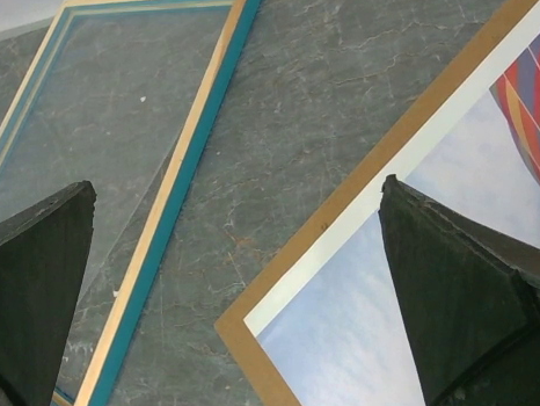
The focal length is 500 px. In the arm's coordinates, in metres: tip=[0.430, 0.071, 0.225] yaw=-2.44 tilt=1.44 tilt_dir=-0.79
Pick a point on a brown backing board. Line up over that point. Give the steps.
Brown backing board: at (272, 389)
Where the gripper would land: (417, 312)
Error right in the picture ≈ -0.103 m
Error up in the picture ≈ -0.038 m
Picture right, in the arm's axes = (cos(yaw), sin(yaw)) = (cos(-2.44), sin(-2.44)) = (-0.764, -0.645)
Picture up, in the arm's axes = (-sin(yaw), cos(yaw)) = (0.645, -0.764)
Move = error right * picture right + error up * picture up = -0.103 * (-0.764, -0.645) + (-0.038) * (0.645, -0.764) = (0.054, 0.095) m
New position = tip + move = (0.430, 0.071) + (0.054, 0.095) = (0.484, 0.166) m
Length of the move = sqrt(0.054^2 + 0.095^2) = 0.109 m
Lined up before the move (within 0.02 m)? 0.109 >= 0.02, so no
